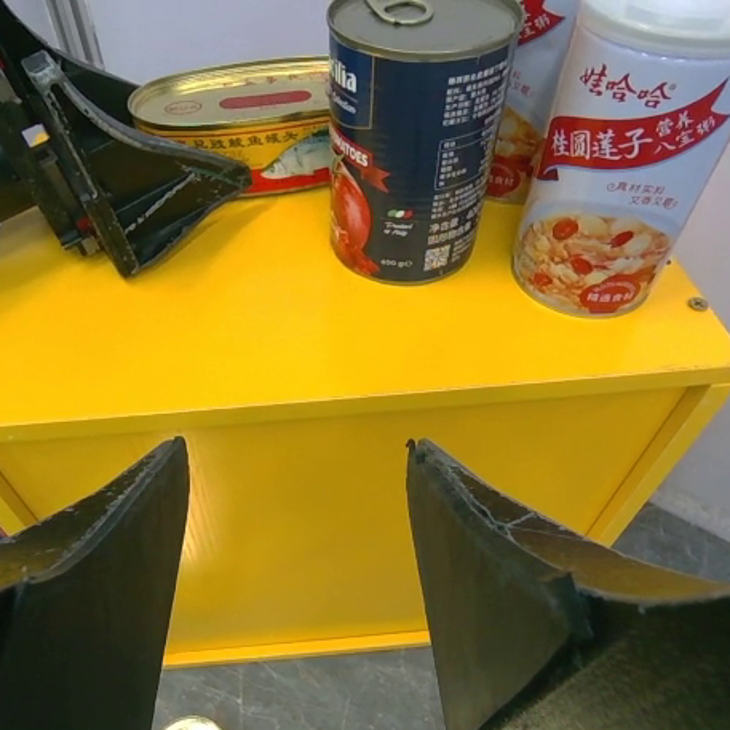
How far left/right must the TCP travel to sit in line with the tin at (259,112)? Tell me briefly.
=> Maybe 20 millimeters to the left.
Which way to the dark round can at (419,80) from the tool tip, left or right? Tell me briefly.
=> Right, as far as I can tell.
How far must you still advance to be level with the dark round can at (419,80)? Tell me briefly.
=> 143 millimeters forward.
